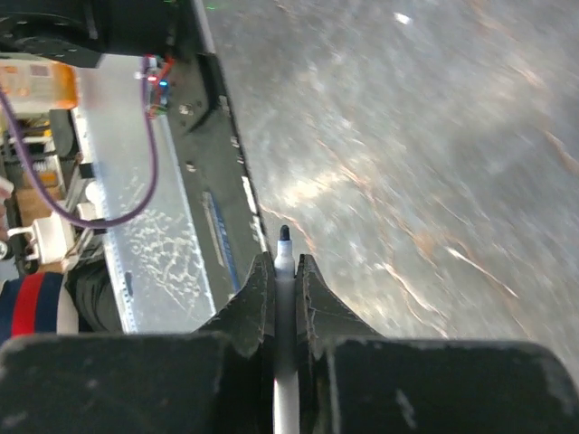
Between the spot at (249, 230) and the spot at (9, 80), the lens is nearest to the spot at (249, 230).
The distance from the camera to the spot at (221, 114) is 32.2 cm.
Between the spot at (376, 51) and the spot at (287, 107), the one more in the foreground is the spot at (376, 51).
Of the spot at (166, 37) and the spot at (403, 78), nearest the camera position is the spot at (403, 78).
